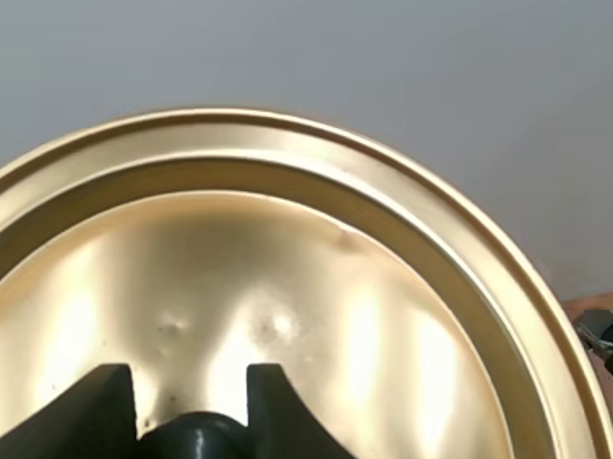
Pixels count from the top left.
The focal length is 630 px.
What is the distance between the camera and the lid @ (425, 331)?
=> About 151 mm.
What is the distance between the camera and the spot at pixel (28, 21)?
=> About 410 mm.
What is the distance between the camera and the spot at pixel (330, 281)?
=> About 156 mm.
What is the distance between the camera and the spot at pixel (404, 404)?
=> About 145 mm.
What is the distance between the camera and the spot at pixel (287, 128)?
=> About 161 mm.
